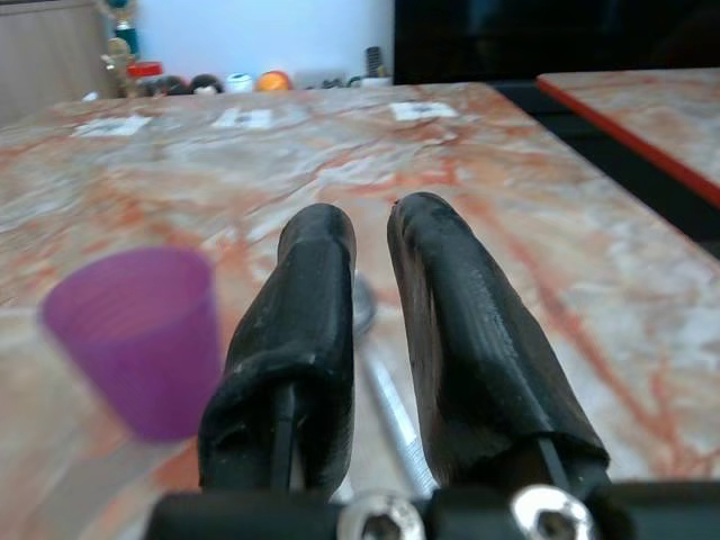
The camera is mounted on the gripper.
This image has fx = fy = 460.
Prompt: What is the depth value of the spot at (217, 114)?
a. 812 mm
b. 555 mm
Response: a

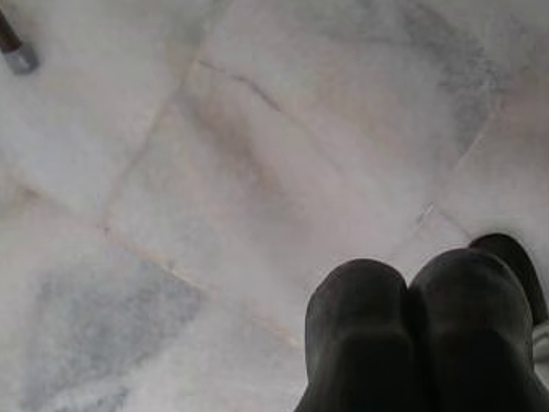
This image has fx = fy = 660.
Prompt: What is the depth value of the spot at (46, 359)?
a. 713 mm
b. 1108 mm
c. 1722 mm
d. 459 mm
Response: a

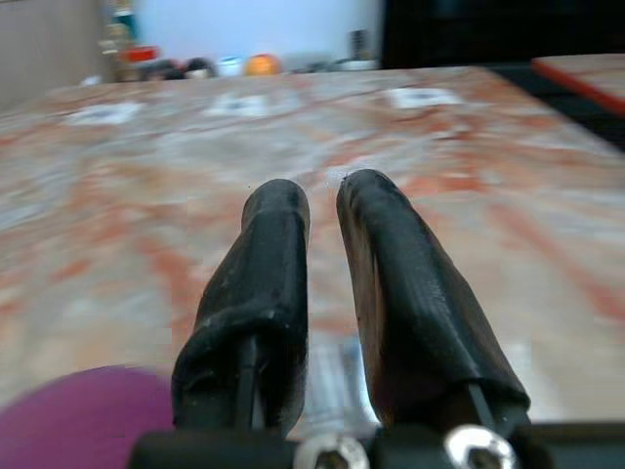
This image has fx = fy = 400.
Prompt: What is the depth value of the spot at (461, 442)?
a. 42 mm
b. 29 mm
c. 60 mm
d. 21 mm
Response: c

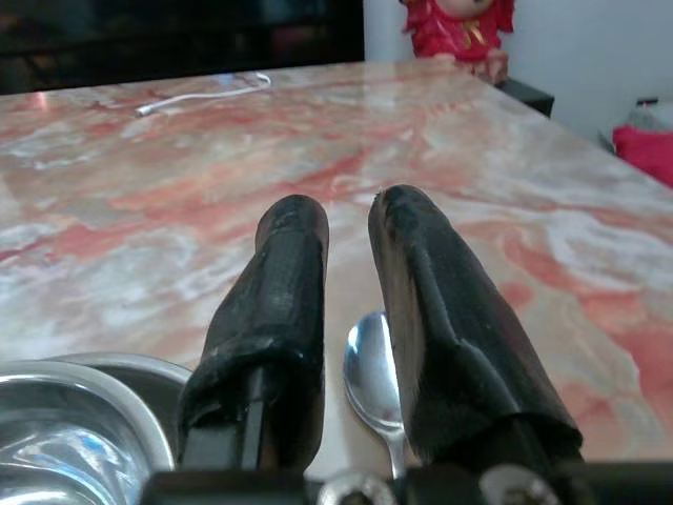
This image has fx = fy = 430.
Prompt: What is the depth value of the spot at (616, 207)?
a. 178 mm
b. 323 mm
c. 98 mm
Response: b

